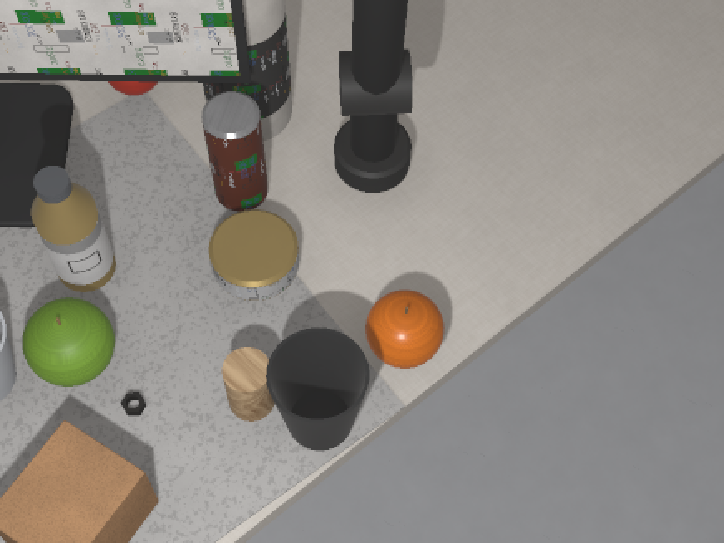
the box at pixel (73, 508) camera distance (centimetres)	95.4
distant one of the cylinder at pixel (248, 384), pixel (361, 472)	pixel (361, 472)
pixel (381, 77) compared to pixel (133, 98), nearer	pixel (381, 77)
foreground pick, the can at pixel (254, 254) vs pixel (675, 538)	can at pixel (254, 254)
